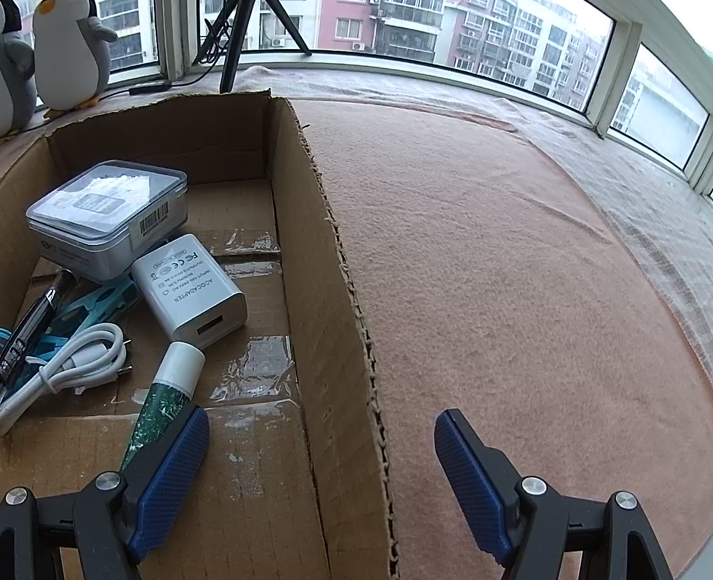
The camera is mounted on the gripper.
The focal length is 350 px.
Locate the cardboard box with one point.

313,276

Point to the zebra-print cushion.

This photo doesn't show any zebra-print cushion.

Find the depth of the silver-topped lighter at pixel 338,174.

There isn't a silver-topped lighter in this view.

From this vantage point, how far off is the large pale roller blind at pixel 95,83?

This photo doesn't show any large pale roller blind.

